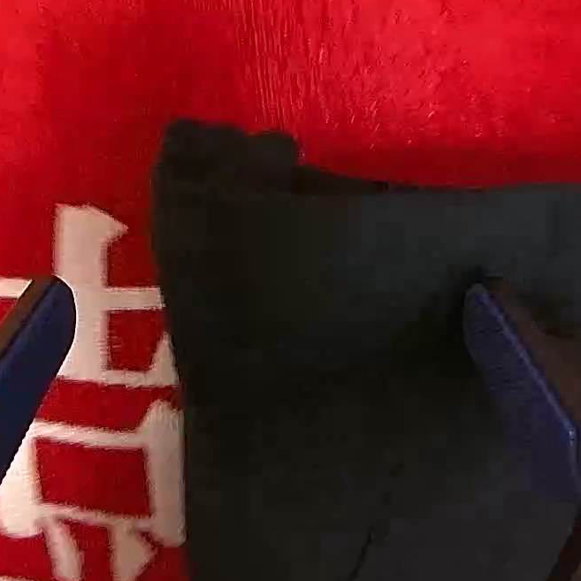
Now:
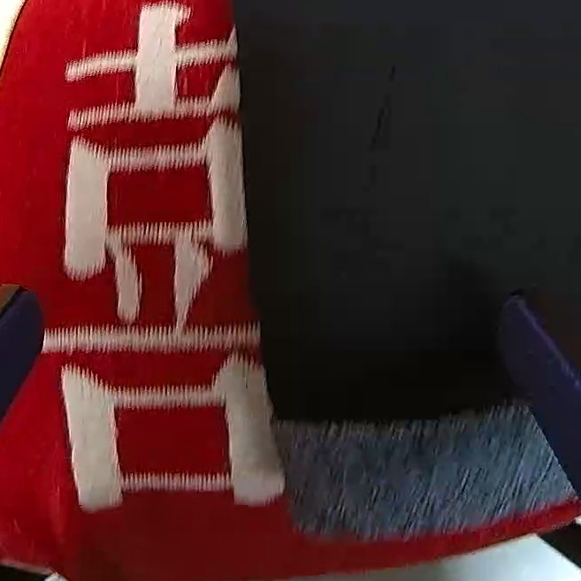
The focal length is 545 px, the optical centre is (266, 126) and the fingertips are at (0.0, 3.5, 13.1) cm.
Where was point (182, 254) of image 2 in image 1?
[121, 540]
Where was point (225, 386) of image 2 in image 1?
out of view
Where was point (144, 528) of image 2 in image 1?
out of view
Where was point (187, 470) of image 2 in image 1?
out of view
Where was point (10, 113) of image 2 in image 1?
out of view
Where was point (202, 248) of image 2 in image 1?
[142, 538]
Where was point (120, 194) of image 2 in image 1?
[50, 466]
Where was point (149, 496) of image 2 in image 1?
out of view
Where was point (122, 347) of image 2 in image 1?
out of view
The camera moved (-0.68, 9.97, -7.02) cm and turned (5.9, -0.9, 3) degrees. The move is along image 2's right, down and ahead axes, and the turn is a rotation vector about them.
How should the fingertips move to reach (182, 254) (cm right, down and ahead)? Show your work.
Match in image 1: (121, 540)
Lens distortion: too large to triangulate
Estimated depth ≈ 18.7 cm
Right of the camera ≈ -3.0 cm
Down from the camera ≈ 4.5 cm
Offset = (right, down, depth) − fingertips = (-3.0, 4.5, 18.7) − (0.0, 3.5, 13.1) = (-3.0, 1.0, 5.6) cm
Between the fingers? no
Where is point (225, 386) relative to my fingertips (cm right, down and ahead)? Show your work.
Match in image 1: out of view, so can't triangulate
Estimated depth ≈ 17.0 cm
Right of the camera ≈ -1.4 cm
Down from the camera ≈ 8.8 cm
Offset = (right, down, depth) − fingertips = (-1.4, 8.8, 17.0) − (0.0, 3.5, 13.1) = (-1.4, 5.3, 3.9) cm
Between the fingers? no
